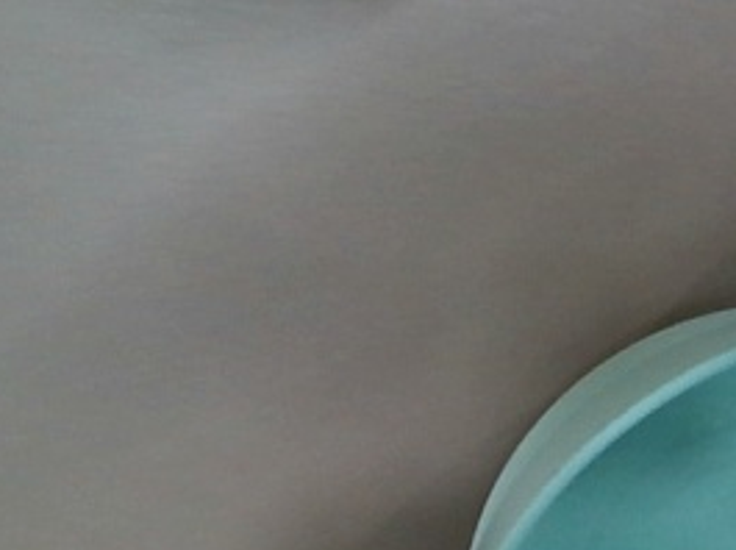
Q: Let me know the depth of pixel <45, 540>. Measure in m. Number only.
A: 0.202
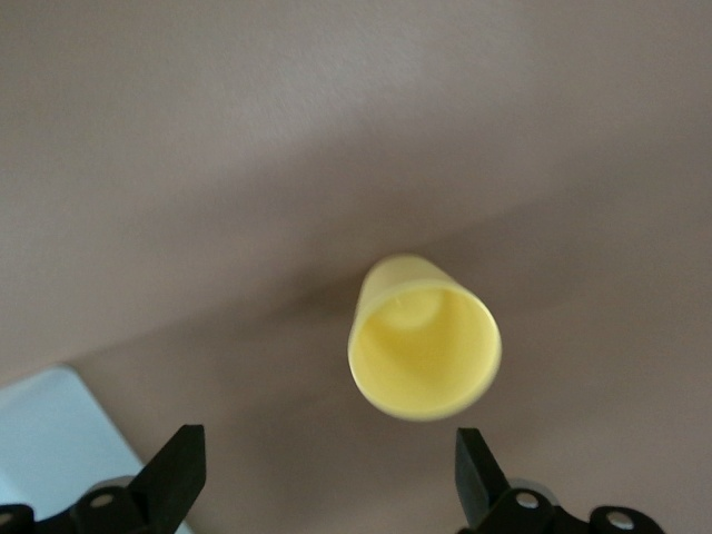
Q: Let me know the depth of pixel <560, 25>. Measure in m. Number only.
A: 0.246
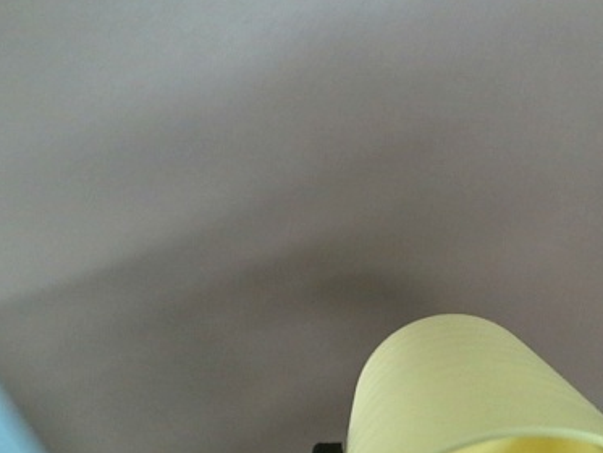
Q: Let me know the depth of pixel <8, 447>. Measure in m. Number only.
A: 0.315
